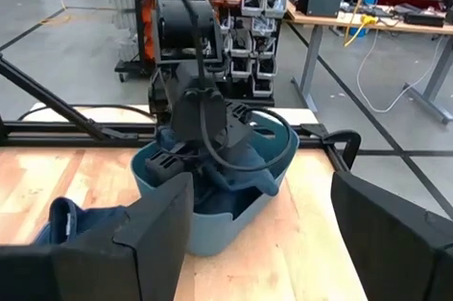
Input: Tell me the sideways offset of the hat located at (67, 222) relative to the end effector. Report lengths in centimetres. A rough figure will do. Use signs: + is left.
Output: +24
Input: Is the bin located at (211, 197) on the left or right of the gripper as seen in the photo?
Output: left
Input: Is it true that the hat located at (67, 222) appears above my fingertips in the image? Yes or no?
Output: No
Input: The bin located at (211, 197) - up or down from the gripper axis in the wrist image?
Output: down
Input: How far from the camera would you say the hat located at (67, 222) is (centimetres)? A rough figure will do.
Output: 43
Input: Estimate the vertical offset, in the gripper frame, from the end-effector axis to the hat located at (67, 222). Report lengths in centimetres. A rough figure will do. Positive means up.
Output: -22
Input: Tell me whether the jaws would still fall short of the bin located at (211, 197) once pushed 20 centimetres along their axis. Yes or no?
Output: Yes
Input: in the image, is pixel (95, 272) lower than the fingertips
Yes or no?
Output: Yes
